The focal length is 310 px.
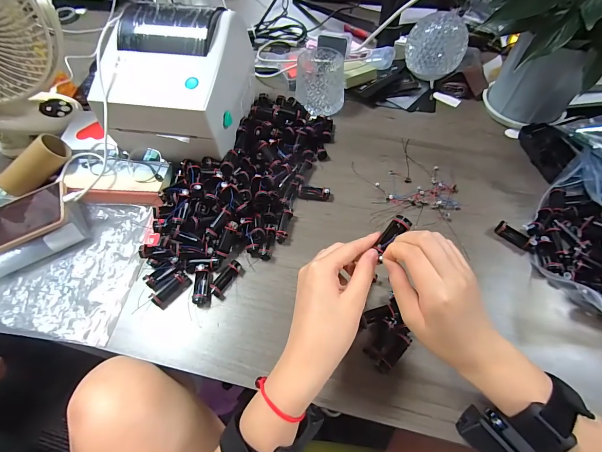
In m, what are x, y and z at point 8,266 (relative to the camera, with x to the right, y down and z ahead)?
(-0.386, 0.054, 0.412)

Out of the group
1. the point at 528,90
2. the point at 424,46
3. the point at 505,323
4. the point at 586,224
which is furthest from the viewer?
the point at 424,46

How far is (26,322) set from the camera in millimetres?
381

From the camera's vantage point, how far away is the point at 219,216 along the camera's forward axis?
41.8cm

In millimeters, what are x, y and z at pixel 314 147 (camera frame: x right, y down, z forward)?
(22, -128, 506)

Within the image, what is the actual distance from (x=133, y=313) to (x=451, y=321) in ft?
1.150

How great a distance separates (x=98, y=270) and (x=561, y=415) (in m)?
0.511

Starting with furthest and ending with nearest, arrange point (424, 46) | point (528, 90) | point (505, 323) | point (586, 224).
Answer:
point (424, 46) → point (528, 90) → point (586, 224) → point (505, 323)

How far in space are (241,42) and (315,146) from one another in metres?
0.189

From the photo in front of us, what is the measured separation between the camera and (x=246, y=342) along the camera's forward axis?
36.4 cm

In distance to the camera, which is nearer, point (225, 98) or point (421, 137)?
point (225, 98)

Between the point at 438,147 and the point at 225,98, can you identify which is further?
the point at 438,147

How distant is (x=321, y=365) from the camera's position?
244mm

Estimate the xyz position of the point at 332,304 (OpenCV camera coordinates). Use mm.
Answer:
(26, 64, 256)

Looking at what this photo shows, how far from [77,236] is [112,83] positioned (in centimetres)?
21.1

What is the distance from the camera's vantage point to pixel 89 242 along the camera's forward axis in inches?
17.35

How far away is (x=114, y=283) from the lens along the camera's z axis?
40.7cm

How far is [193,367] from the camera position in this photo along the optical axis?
0.348 metres

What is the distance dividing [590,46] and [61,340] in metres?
0.759

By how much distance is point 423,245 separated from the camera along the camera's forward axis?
258 mm

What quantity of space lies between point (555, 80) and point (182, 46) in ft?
1.726

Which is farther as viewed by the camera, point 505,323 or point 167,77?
point 167,77

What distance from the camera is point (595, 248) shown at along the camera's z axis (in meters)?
0.384
